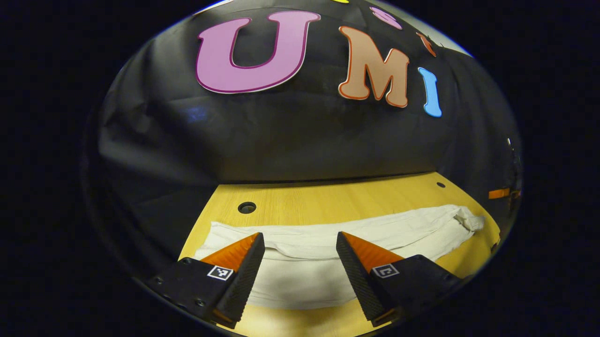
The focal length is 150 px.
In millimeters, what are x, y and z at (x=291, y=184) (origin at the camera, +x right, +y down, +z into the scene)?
(-29, 48, 518)

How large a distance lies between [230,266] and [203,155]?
1.387 feet

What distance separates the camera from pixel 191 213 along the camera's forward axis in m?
0.452

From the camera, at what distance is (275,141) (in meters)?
0.404

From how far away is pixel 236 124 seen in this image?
0.354 metres

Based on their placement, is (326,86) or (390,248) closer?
(390,248)

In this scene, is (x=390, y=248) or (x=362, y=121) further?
(x=362, y=121)

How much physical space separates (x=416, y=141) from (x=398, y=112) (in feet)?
0.600

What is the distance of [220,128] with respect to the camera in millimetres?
351

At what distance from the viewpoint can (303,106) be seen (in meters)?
0.355

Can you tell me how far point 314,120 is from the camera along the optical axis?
1.262 ft

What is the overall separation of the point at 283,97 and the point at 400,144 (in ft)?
1.495

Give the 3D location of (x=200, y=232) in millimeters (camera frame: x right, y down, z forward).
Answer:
(-253, 175, 292)

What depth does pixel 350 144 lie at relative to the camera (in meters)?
0.446

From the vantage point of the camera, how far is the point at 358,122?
1.336 ft

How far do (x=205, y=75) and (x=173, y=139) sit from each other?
23.8cm

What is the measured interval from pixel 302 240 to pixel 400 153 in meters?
0.509

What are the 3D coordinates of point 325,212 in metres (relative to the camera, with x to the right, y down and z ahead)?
(0.071, 0.129, 0.398)

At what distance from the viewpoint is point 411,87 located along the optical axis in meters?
0.353

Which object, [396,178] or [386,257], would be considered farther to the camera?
[396,178]

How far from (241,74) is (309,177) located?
40.5 cm

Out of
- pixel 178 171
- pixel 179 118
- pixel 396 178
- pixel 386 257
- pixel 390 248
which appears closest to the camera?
pixel 386 257

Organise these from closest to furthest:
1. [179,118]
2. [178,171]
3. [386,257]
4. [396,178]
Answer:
1. [386,257]
2. [179,118]
3. [178,171]
4. [396,178]
